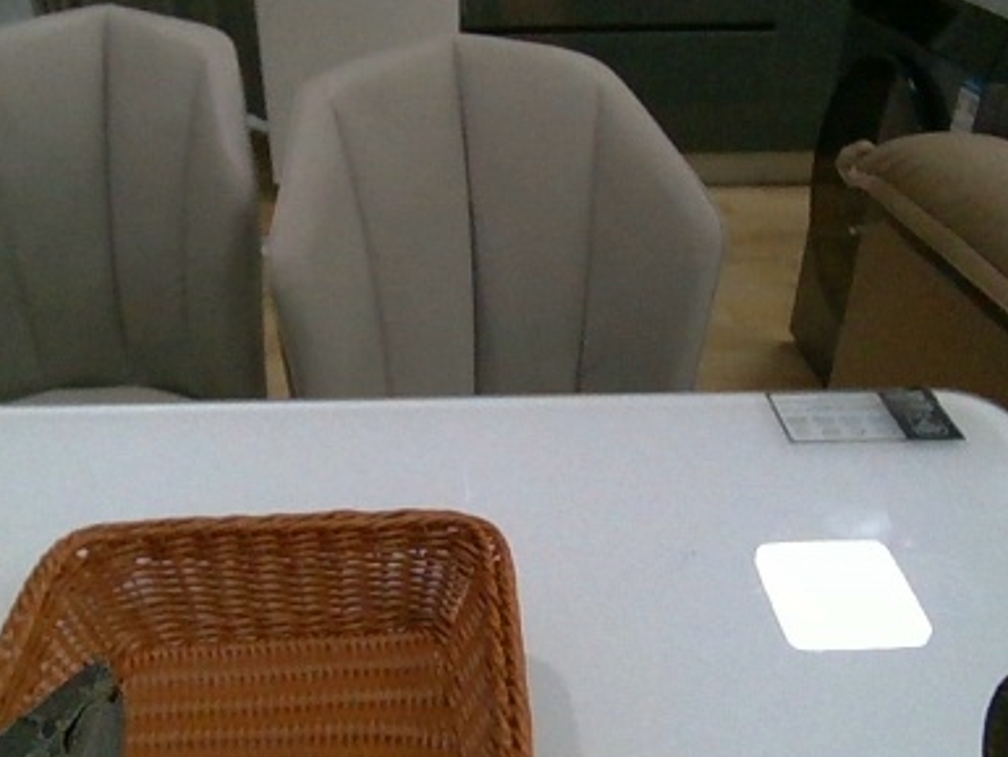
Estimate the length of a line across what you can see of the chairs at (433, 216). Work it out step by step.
Actual size ≈ 42.9 cm
Opposite edges: (274, 221), (714, 209)
Size in pixels = √((714 − 274)² + (221 − 209)²) = 440 px
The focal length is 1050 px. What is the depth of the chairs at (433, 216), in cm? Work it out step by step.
Depth = focal length × actual size / size in pixels = 1050 × 42.9 / 440 = 102.4 cm
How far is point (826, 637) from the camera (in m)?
0.611
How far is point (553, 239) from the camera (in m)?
1.073
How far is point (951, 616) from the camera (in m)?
0.637
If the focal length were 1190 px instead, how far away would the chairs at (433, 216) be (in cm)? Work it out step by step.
Depth = focal length × actual size / size in pixels = 1190 × 42.9 / 440 = 116.0 cm
